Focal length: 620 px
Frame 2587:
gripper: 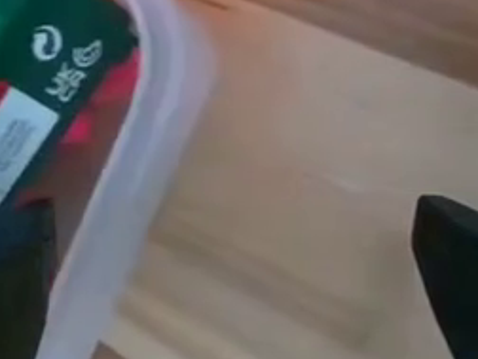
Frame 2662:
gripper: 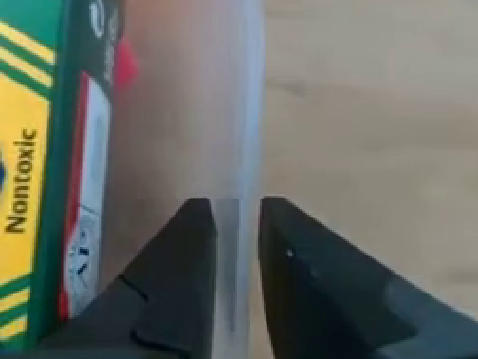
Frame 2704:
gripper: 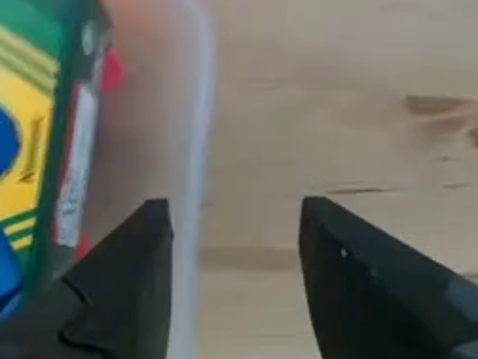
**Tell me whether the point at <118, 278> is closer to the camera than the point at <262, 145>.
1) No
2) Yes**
2

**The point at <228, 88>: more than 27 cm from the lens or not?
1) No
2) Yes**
1

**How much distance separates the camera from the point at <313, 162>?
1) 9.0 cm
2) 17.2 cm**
2

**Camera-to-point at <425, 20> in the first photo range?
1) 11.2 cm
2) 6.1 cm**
1

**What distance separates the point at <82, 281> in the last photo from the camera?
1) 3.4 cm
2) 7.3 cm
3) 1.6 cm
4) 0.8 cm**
2

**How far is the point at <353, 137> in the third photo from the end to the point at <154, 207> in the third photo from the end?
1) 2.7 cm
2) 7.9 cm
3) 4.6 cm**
3

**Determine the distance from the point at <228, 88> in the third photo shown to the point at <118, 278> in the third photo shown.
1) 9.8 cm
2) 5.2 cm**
1

